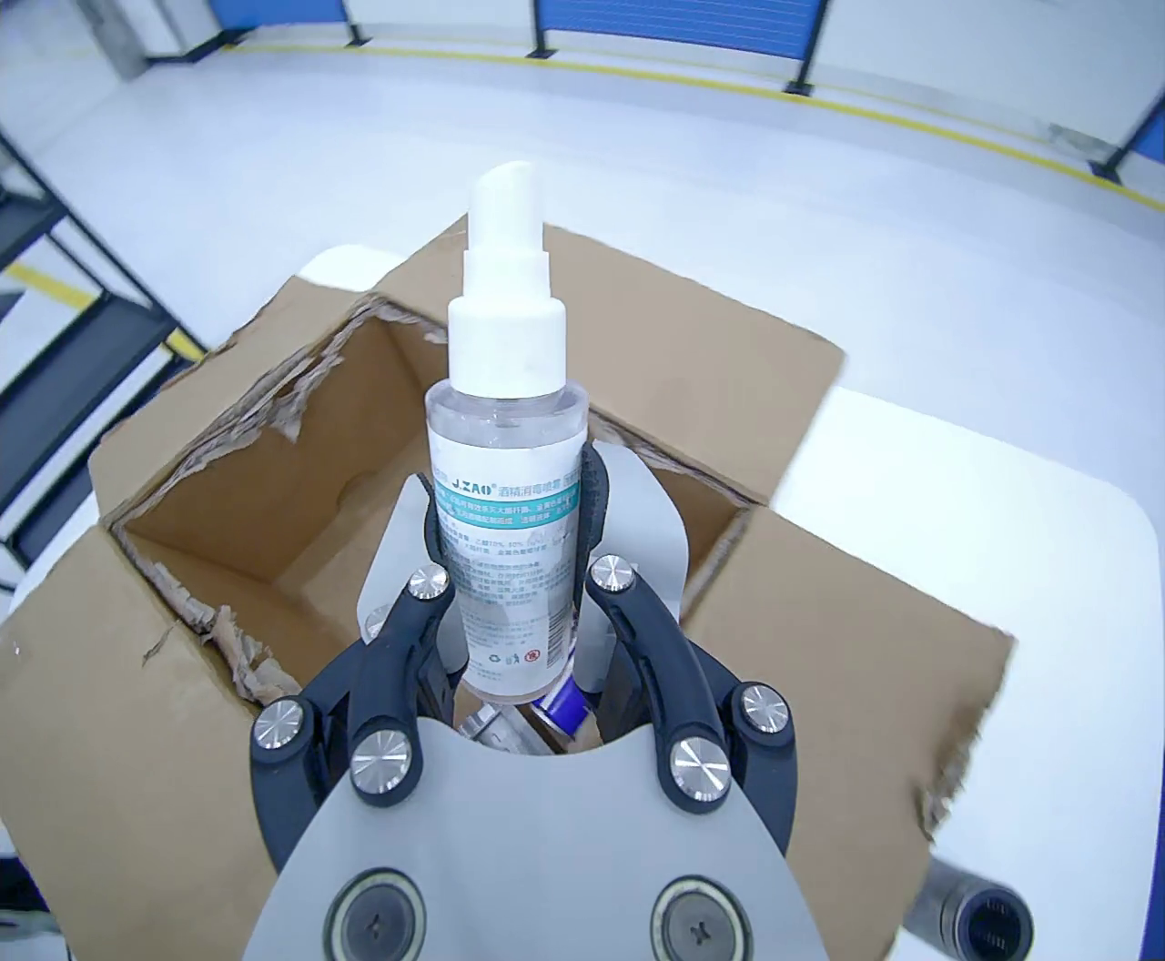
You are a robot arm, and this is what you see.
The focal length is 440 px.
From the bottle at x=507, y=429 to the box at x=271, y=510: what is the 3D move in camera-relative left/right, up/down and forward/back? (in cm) Left 21.9 cm / down 4.2 cm / forward 25.5 cm.
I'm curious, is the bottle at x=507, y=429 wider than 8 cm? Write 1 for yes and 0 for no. 0
